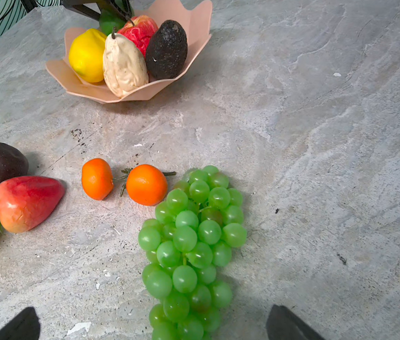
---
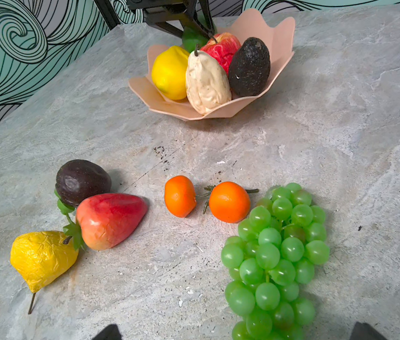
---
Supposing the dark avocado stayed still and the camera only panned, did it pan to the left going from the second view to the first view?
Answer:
no
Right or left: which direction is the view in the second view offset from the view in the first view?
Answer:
left
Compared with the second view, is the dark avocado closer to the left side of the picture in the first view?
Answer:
yes
